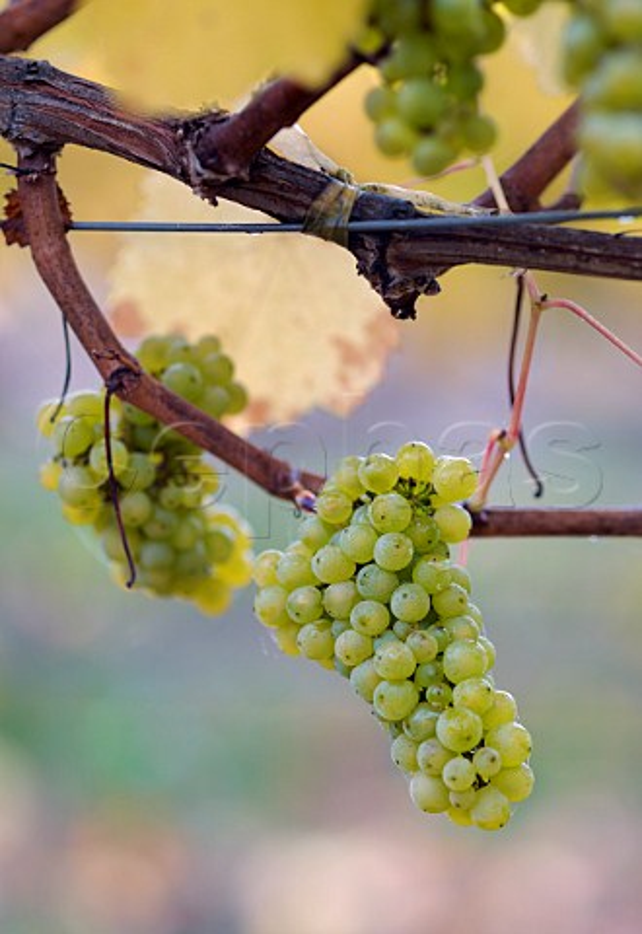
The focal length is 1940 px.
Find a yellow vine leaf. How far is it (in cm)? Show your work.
Position in the image: (255, 304)
Edges: (125, 234), (380, 374)
Size in pixels = √((380 − 125)² + (374 − 234)²) = 291 px
Physical size ≈ 11.9 cm
Distance from the camera = focal length × physical size / size in pixels = 1940 × 11.9 / 291 = 79.3 cm
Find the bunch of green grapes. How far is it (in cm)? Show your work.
Position in the image: (403, 625)
Edges: (341, 462), (489, 827)
Size in pixels = √((489 − 341)² + (827 − 462)²) = 394 px
Physical size ≈ 12.0 cm
Distance from the camera = focal length × physical size / size in pixels = 1940 × 12.0 / 394 = 59.1 cm
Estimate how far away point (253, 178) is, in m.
0.55
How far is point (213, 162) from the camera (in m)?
0.54
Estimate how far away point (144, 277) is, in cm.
79.4
